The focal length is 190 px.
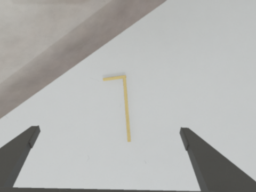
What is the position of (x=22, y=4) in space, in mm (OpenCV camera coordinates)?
(-145, -126, 255)

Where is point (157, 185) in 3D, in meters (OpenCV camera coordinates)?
(0.034, 0.105, 0.228)

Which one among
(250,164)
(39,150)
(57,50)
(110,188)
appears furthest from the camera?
(57,50)

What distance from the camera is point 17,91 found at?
42.8cm

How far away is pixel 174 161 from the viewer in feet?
0.750

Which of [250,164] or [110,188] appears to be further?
[110,188]

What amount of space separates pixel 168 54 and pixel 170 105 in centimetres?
6.5

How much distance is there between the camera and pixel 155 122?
239 mm

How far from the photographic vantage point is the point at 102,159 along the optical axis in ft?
0.805

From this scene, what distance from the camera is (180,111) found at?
0.235 meters

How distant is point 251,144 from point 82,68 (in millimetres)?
223

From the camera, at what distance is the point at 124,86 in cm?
25.0

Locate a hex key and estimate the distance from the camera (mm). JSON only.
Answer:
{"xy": [125, 100], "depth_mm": 247}

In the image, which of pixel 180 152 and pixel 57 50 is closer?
pixel 180 152

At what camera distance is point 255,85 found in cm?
22.4

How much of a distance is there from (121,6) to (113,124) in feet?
0.810

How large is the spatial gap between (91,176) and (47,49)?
0.823 ft

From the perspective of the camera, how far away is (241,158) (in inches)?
8.50
